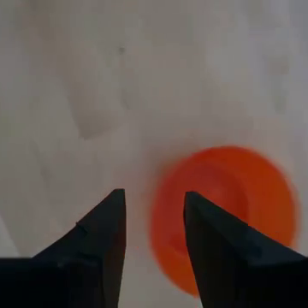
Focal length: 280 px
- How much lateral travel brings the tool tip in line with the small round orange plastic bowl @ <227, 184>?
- About 0.082 metres to the right, I think.
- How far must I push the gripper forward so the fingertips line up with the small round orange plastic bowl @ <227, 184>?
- Something like 0.133 metres.
